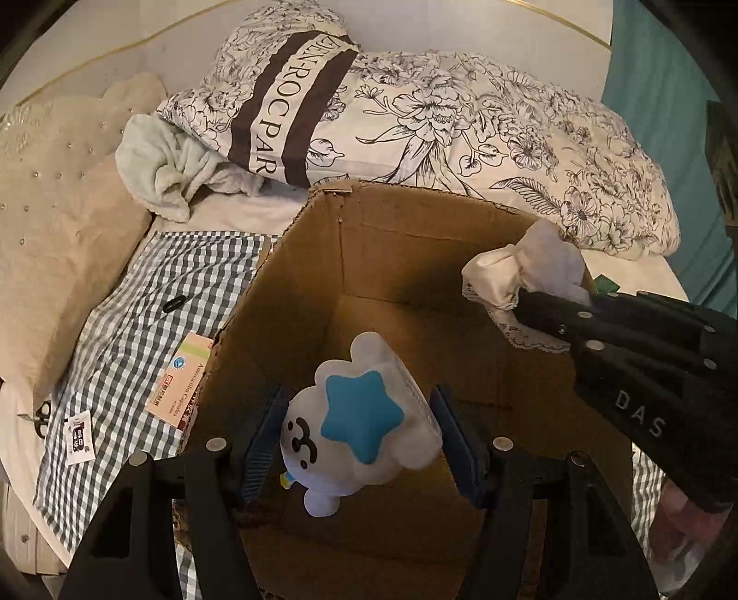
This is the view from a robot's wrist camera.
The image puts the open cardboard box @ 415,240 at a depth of 24.9 cm.
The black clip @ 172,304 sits 32.3 cm from the camera.
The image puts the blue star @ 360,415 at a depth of 8.0 cm.
